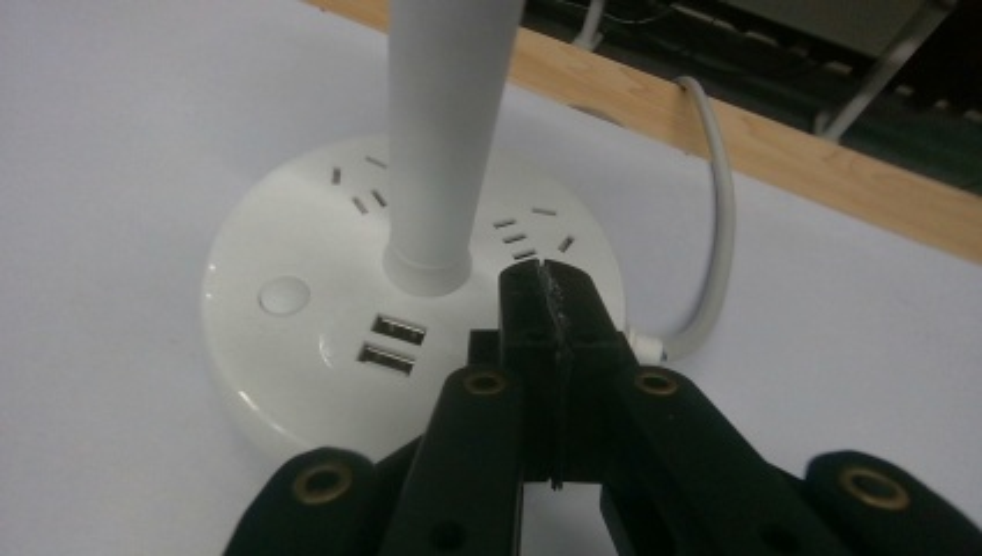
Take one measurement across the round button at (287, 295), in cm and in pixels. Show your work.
True size ~ 1.2 cm
Opposite edges: (261, 302), (308, 290)
Size in the image = sqrt((308 - 261)**2 + (302 - 290)**2) = 49 px
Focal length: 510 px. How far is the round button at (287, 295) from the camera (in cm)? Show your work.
Distance from the camera = focal length * true size / size in the image = 510 * 1.2 / 49 = 12.5 cm
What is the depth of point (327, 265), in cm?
13.4
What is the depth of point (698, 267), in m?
0.198
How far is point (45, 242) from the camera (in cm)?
15.8
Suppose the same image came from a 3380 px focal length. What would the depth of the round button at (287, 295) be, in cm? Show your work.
Distance from the camera = focal length * true size / size in the image = 3380 * 1.2 / 49 = 82.8 cm
